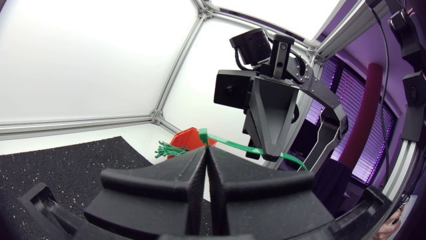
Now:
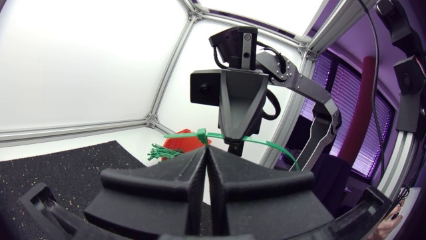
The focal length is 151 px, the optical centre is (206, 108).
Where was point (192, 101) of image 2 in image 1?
[215, 101]
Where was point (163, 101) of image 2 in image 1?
[169, 97]
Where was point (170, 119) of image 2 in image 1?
[176, 117]
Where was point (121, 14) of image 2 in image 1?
[132, 8]
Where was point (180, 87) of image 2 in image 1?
[187, 84]
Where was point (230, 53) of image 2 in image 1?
[252, 55]
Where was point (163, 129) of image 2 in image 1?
[168, 126]
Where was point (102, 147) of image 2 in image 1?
[107, 143]
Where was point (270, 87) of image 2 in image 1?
hidden
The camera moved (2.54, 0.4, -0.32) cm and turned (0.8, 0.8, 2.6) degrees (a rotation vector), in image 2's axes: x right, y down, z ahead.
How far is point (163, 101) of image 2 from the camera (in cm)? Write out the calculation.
In image 1: (169, 97)
Lens distortion: small
With the camera's turn undone = (169, 97) rotated by (-0.8, -0.8, -2.6) degrees = (166, 101)
Shift in x = 166 - 163 = 3 px, too small to triangulate
Depth ≈ 90.3 cm
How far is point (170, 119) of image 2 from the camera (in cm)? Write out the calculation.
In image 1: (176, 117)
Lens distortion: small
With the camera's turn undone = (176, 117) rotated by (-0.8, -0.8, -2.6) degrees = (174, 121)
Shift in x = 174 - 170 = 4 px, too small to triangulate
Depth ≈ 88.9 cm
